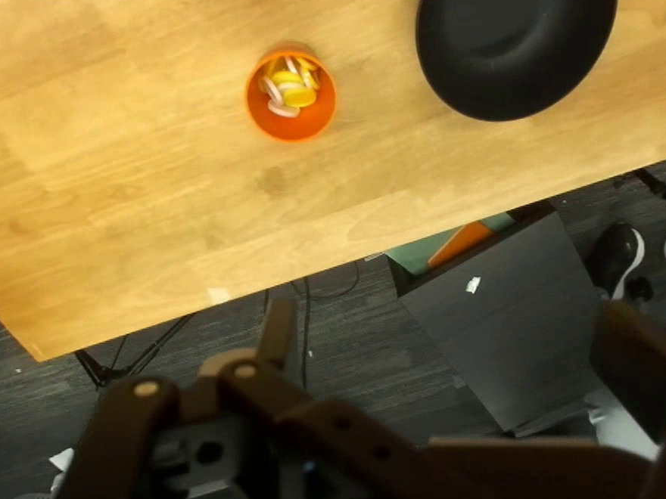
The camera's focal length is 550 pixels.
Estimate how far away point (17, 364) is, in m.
1.756
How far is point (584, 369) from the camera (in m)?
1.202
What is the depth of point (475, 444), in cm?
9.8
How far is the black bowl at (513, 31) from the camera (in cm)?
48.5
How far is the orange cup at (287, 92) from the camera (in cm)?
49.7
